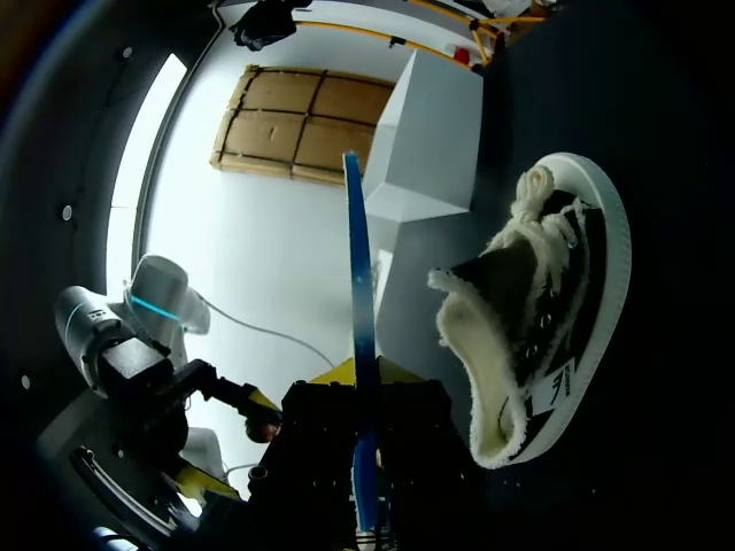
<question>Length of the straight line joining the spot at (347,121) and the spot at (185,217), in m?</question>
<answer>1.261</answer>
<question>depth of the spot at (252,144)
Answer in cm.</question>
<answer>121.8</answer>
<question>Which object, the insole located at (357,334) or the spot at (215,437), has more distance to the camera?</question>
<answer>spot at (215,437)</answer>
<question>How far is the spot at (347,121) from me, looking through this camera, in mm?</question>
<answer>1255</answer>
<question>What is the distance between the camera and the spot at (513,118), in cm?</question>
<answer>24.3</answer>
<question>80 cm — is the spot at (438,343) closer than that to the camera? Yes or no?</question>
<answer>yes</answer>
